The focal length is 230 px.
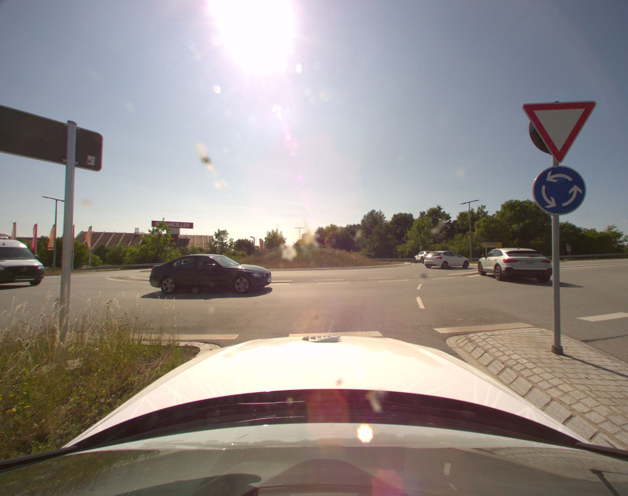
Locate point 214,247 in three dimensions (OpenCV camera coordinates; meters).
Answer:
(-27.06, 0.11, 61.07)

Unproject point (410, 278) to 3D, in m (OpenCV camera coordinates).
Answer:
(4.71, 1.61, 12.03)

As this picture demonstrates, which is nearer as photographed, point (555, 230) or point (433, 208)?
point (555, 230)

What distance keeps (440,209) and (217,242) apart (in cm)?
6000

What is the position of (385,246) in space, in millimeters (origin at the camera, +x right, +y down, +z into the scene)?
(15504, -30, 53934)

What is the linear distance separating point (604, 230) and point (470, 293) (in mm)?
63486

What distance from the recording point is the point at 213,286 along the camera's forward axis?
849cm

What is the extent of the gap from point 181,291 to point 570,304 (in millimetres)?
12150

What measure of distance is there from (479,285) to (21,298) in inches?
678

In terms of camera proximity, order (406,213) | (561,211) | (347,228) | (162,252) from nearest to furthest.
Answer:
(561,211) → (162,252) → (406,213) → (347,228)

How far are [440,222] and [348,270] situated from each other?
5556 centimetres

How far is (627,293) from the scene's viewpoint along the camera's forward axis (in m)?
7.58

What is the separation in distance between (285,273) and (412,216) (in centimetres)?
6050

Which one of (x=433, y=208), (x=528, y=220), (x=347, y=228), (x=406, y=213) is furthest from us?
(x=347, y=228)

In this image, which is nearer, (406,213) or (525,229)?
(525,229)

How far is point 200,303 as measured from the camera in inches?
273

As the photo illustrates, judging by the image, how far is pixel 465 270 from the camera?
16744 mm

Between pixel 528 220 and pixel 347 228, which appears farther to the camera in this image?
pixel 347 228

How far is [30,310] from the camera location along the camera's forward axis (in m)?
6.44

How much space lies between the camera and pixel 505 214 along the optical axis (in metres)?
53.8

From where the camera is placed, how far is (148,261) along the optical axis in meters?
43.9

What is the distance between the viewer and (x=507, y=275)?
10553mm

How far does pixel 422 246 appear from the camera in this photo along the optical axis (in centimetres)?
4475
